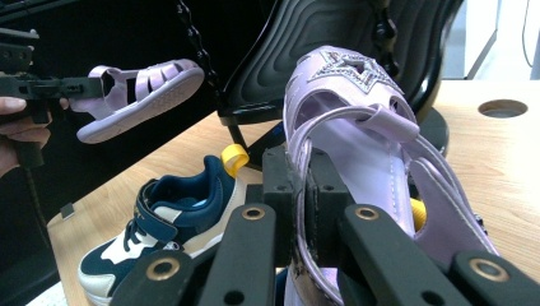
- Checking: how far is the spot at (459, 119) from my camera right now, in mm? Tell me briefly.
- The distance between the lens and the spot at (459, 119) is 369 mm.
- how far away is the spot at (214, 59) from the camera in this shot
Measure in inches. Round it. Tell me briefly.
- The z-distance from the camera to the spot at (214, 59) is 54 in.
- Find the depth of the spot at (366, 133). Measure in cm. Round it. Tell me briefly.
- The depth of the spot at (366, 133) is 12 cm.
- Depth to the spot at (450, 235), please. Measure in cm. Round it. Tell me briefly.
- The camera sees the spot at (450, 235) at a depth of 10 cm.
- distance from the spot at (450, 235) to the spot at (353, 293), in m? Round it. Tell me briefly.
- The 3D distance between the spot at (450, 235) and the spot at (353, 293) comes to 0.06 m.
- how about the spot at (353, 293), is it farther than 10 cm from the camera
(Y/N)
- N
